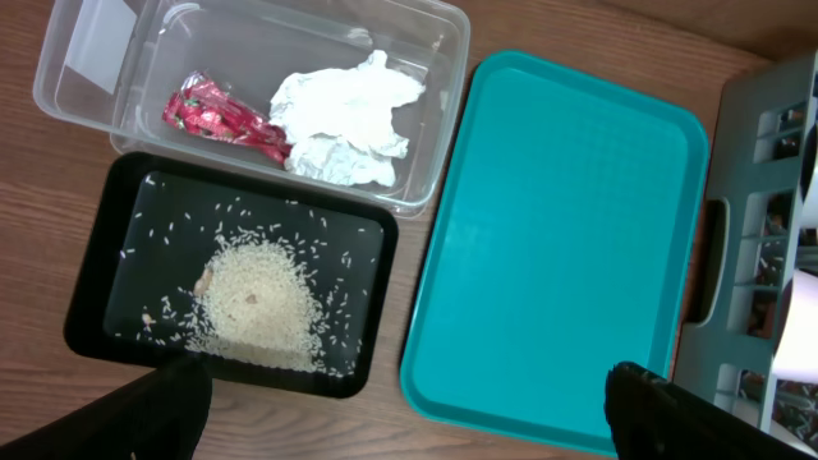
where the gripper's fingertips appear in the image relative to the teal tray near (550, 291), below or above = below
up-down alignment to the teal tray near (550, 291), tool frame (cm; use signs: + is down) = 19.7
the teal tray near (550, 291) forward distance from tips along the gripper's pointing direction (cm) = 32.2
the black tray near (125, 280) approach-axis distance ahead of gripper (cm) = 26.7
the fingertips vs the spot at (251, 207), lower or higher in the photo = lower
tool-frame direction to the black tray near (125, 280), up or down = down
